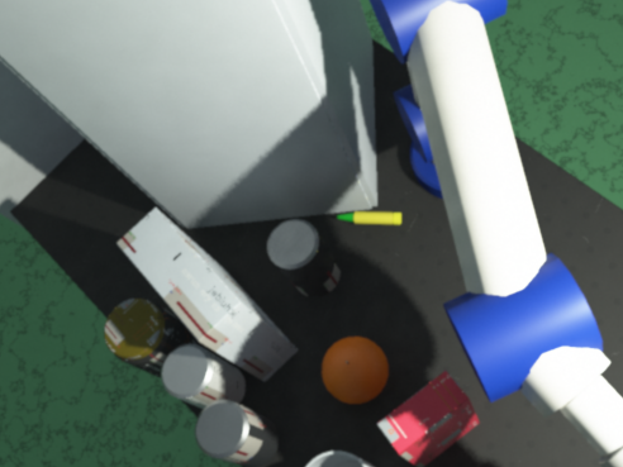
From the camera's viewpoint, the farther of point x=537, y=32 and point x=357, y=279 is point x=537, y=32.
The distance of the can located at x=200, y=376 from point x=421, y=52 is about 18.0 inches.
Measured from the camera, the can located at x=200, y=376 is 35.3 inches away.
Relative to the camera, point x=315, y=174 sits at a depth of 37.9 inches.
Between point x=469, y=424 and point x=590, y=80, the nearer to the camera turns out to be point x=469, y=424.
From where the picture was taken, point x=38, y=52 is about 29.1 inches away.
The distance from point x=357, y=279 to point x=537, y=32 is 55.3 inches.
